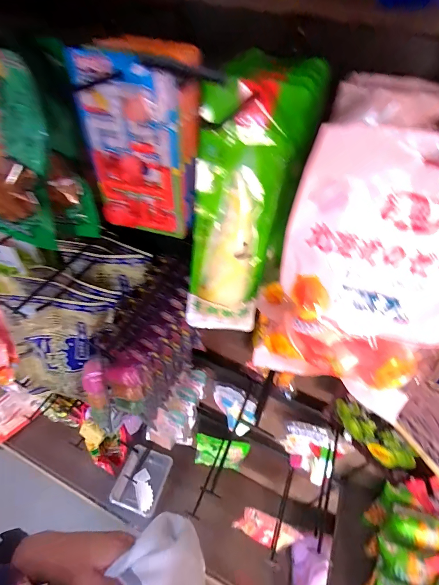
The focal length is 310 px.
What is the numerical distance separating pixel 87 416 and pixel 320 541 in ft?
2.677

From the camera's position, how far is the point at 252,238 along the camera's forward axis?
31.6cm

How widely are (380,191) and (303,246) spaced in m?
0.064

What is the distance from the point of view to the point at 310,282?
0.255m

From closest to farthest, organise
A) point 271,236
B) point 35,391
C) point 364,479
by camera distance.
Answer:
point 271,236 < point 35,391 < point 364,479

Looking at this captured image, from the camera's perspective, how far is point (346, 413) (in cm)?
53.6

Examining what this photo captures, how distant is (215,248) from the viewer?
1.068 ft

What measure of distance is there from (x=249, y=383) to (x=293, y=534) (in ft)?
1.547

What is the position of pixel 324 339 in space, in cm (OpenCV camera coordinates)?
(9.3, 4.2, 27.2)

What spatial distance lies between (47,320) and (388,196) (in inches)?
18.82

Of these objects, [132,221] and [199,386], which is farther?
[199,386]

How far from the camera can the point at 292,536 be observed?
0.803m

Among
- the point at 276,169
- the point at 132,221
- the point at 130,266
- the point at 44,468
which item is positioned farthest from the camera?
the point at 44,468

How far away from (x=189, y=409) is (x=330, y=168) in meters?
0.673

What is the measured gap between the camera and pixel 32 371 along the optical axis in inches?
21.00

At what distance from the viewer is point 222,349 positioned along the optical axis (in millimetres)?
720

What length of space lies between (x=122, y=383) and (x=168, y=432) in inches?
14.74

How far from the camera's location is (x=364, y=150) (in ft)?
0.650

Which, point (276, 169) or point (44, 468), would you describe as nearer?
point (276, 169)

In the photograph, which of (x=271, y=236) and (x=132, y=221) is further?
(x=132, y=221)

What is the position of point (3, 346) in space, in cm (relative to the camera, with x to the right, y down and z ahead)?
(-54.8, 13.6, 78.3)

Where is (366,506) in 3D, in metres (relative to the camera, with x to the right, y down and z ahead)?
(0.387, 0.564, 0.811)

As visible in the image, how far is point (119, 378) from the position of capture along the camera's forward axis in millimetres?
425
